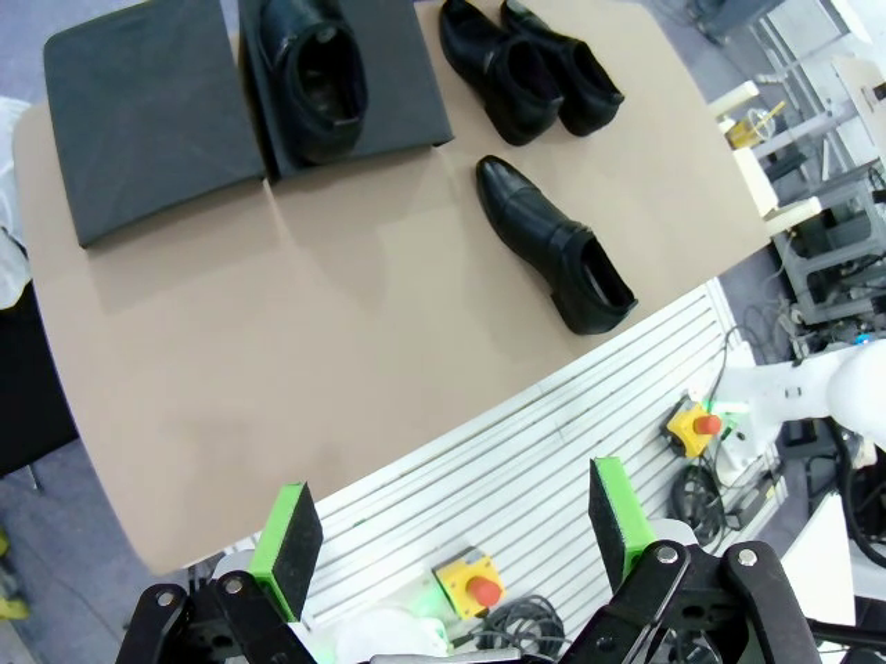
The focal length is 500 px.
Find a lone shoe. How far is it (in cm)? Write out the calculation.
Pixel: (554, 242)
Endpoints: (486, 157), (615, 325)
Apparent span = sqrt((615 - 486)**2 + (325 - 157)**2) = 212 px
Real span ~ 27.0 cm
Depth = focal length * real span / apparent span = 500 * 27.0 / 212 = 63.7 cm
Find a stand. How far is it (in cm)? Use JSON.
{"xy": [146, 116], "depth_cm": 41.6}
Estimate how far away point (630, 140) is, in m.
0.767
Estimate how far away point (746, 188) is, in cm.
88.4
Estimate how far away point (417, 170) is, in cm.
61.3
